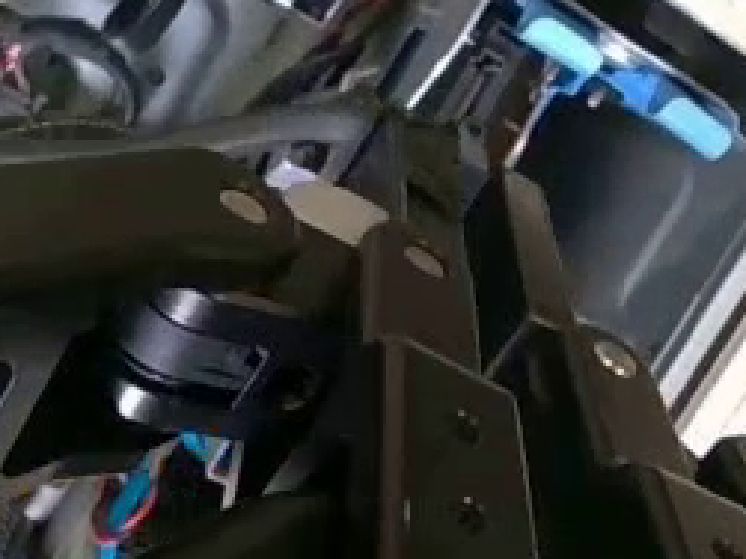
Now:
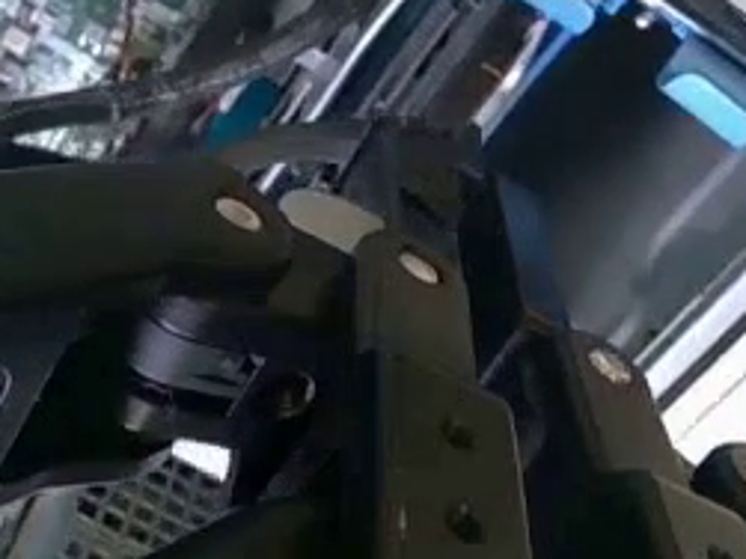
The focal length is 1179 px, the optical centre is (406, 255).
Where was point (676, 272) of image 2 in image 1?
[650, 306]
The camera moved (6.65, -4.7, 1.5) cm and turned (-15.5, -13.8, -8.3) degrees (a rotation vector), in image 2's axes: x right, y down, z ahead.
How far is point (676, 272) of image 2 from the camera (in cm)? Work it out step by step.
Match in image 1: (650, 306)
Lens distortion: small
Corrected for the turn = (650, 306) rotated by (15.5, 13.8, 8.3) degrees = (991, 34)
Disparity in x = 991 − 676 = 315 px
Pixels from centre = 991 − 406 = 585 px
Depth = (focal length × move right − pixels from centre × move ahead) ÷ disparity = (1179 × 6.65 − 585 × 1.5) ÷ 315 = (7840.35 − 877.5) ÷ 315 = 6962.85 ÷ 315 = 22.1 cm
